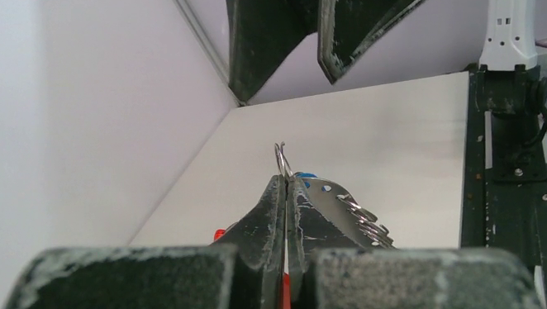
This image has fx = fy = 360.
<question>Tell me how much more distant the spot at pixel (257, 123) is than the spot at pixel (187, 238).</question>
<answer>24.3 cm</answer>
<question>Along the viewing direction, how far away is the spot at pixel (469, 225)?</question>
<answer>50.4 cm</answer>
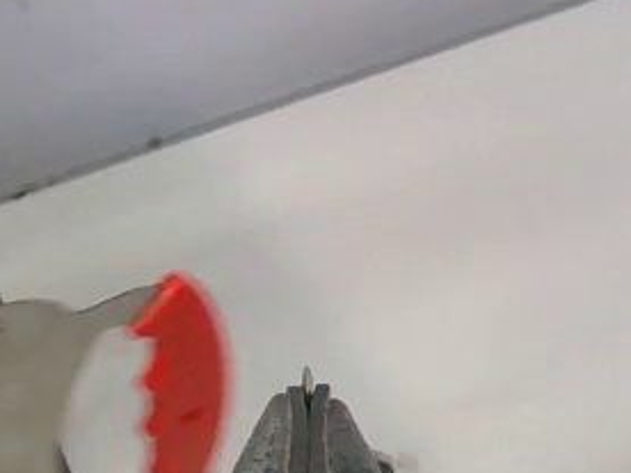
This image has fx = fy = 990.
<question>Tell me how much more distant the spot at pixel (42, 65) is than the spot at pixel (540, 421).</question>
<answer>15.4 cm</answer>
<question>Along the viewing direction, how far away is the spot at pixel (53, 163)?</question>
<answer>79.4 cm</answer>
